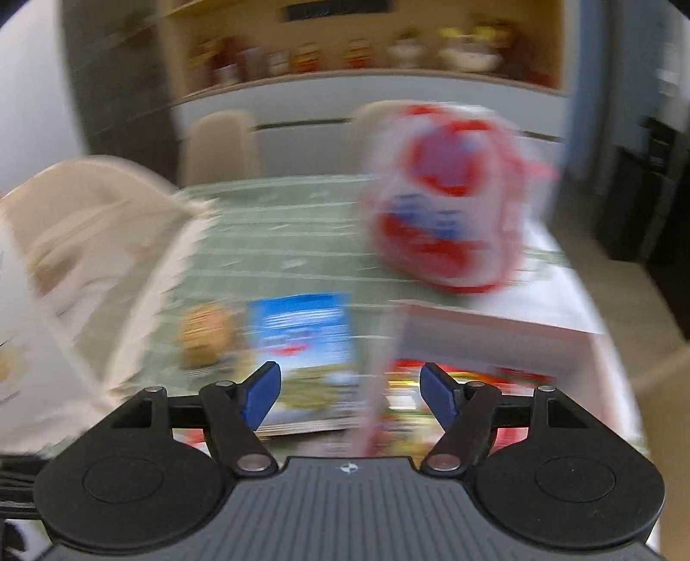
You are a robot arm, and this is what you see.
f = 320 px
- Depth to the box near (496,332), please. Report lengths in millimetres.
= 261
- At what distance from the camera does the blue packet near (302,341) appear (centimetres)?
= 29.6
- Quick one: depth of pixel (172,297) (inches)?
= 15.7
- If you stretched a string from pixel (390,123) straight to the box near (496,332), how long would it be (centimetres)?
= 24.6
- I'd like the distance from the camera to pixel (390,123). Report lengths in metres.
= 0.323
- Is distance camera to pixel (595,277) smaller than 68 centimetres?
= Nope.
